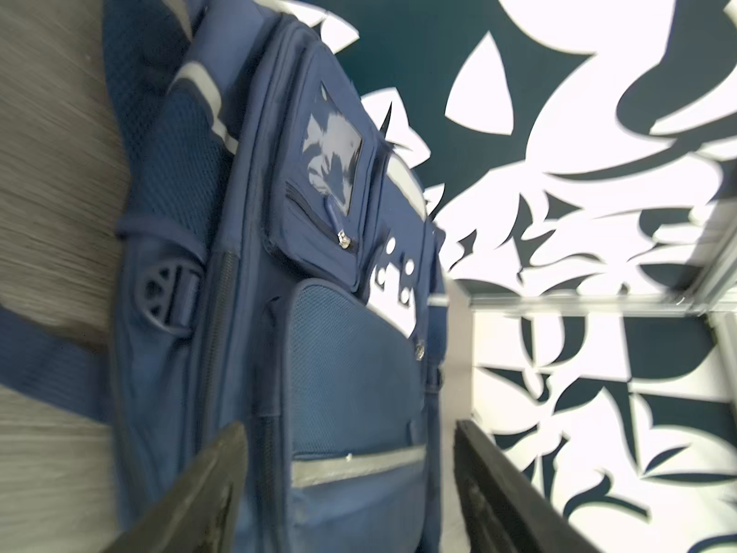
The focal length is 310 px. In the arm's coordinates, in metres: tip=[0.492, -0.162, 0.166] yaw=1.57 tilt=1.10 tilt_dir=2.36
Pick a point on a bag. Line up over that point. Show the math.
Bag: pixel (278, 327)
Going straight down, the gripper lands at: (199, 412)
Offset right in the picture ≈ 0.036 m
Offset up in the picture ≈ 0.035 m
Picture right, in the arm's axes = (cos(yaw), sin(yaw)) = (cos(1.57), sin(1.57)) = (0.001, 1.000)
Picture up, in the arm's axes = (-sin(yaw), cos(yaw)) = (-1.000, 0.001)
Move = offset right × picture right + offset up × picture up = 0.036 × (0.001, 1.000) + 0.035 × (-1.000, 0.001) = (-0.035, 0.036) m
Goal = tip + move = (0.492, -0.162) + (-0.035, 0.036) = (0.457, -0.126) m
Distance to move = √((-0.035)² + 0.036²) = 0.050 m
Lined up to begin with (within 0.02 m)? 0.050 ≥ 0.02, so no
